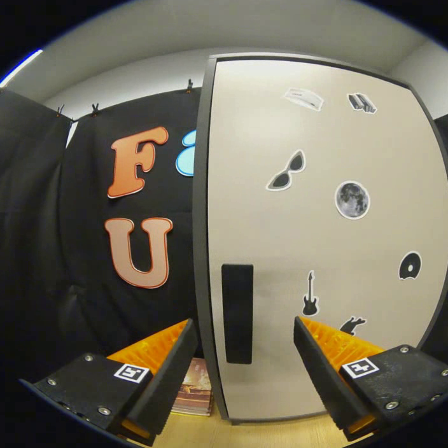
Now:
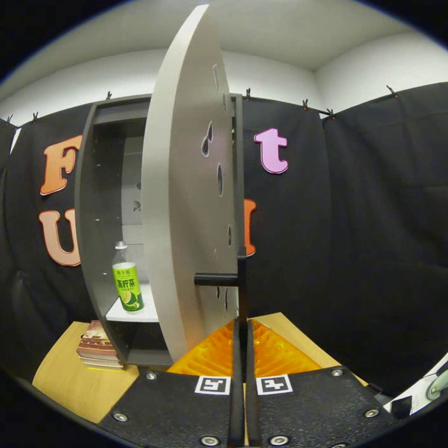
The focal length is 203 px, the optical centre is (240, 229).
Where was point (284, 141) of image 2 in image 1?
hidden
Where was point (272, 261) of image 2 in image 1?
hidden
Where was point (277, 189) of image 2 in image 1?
hidden
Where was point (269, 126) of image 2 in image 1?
hidden
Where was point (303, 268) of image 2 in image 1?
hidden
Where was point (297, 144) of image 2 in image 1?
hidden
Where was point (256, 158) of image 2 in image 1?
hidden
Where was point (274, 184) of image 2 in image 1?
hidden
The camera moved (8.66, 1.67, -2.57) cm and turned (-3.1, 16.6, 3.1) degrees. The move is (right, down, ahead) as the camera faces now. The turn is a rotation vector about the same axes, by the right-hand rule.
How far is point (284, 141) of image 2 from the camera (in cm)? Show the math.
Same point in image 1: hidden, so can't triangulate
Estimated depth ≈ 35.7 cm
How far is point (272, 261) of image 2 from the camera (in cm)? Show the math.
Same point in image 1: hidden, so can't triangulate
Estimated depth ≈ 36.6 cm
